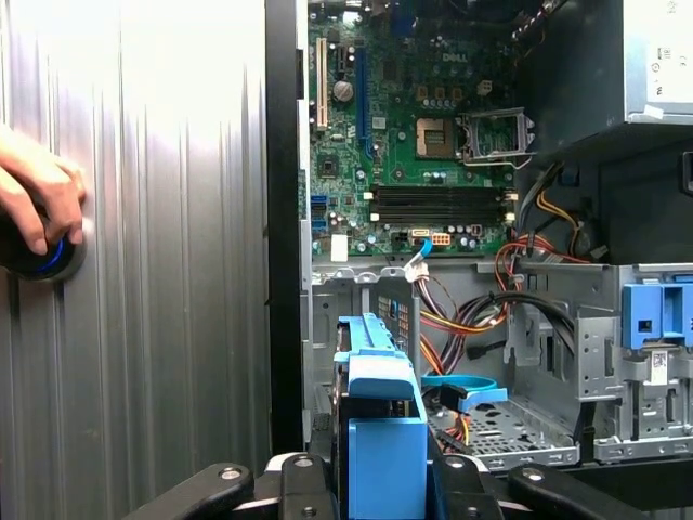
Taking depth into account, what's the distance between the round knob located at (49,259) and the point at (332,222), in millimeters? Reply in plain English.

Straight-line distance, the round knob located at (49,259) to the point at (332,222): 256 mm.

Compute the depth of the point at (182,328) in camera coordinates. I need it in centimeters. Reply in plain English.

The point at (182,328) appears at a camera distance of 42.5 cm.

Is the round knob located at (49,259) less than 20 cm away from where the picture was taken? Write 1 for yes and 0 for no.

0

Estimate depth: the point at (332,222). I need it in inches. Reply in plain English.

The range from the camera to the point at (332,222) is 16.2 in.

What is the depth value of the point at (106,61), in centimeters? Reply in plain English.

Looking through the camera, the point at (106,61) is about 41.1 cm away.

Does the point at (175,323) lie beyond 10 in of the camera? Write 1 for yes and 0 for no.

1

